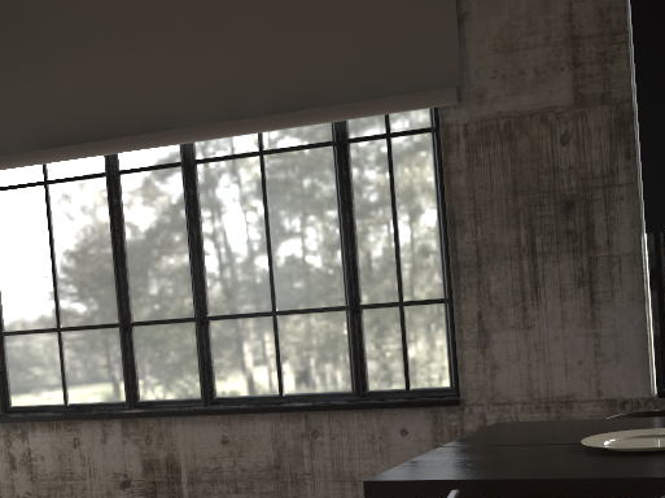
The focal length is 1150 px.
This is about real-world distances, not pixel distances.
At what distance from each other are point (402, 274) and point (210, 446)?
69.0 inches

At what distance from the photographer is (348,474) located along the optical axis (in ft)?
23.4

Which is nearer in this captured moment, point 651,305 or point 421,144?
point 651,305

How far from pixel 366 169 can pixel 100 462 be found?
277cm

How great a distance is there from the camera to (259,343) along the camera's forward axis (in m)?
7.53

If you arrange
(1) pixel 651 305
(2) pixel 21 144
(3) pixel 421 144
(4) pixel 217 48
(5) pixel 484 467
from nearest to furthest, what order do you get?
(5) pixel 484 467 < (1) pixel 651 305 < (3) pixel 421 144 < (4) pixel 217 48 < (2) pixel 21 144

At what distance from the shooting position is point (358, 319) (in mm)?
7214

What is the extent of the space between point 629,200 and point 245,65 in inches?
101

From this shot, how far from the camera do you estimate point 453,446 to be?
4731mm

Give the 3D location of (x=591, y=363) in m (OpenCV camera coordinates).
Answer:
(1.48, 0.65, 6.50)

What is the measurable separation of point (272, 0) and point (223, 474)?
3043 mm

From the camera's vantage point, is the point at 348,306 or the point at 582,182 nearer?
the point at 582,182

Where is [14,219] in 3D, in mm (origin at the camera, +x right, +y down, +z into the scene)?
(-2266, -200, 8377)

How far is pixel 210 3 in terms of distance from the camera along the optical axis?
7537 mm

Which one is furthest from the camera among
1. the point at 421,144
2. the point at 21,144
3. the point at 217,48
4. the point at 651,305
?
the point at 21,144

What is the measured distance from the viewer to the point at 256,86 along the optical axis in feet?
24.2

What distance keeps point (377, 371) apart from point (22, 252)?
285cm

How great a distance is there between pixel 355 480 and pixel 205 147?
2.40 metres

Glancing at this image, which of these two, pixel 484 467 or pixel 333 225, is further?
pixel 333 225

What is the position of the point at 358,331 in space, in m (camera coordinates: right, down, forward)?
(0.16, 0.52, 7.21)

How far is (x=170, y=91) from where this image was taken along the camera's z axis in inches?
302

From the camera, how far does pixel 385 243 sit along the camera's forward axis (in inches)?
282

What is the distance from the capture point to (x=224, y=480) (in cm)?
752
